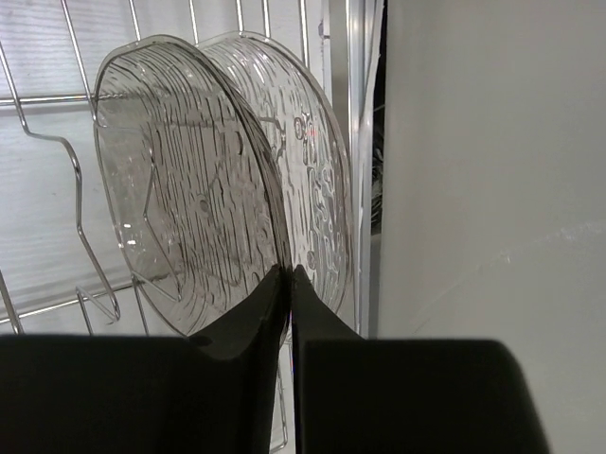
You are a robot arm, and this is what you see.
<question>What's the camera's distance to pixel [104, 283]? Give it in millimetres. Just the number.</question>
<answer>240</answer>
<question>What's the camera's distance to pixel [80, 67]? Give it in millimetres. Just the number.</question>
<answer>200</answer>
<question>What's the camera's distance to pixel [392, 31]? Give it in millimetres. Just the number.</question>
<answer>342</answer>
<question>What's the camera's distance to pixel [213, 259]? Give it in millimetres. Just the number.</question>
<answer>180</answer>
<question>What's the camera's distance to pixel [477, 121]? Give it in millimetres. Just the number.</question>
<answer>285</answer>
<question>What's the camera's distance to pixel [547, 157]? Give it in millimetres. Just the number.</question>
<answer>244</answer>
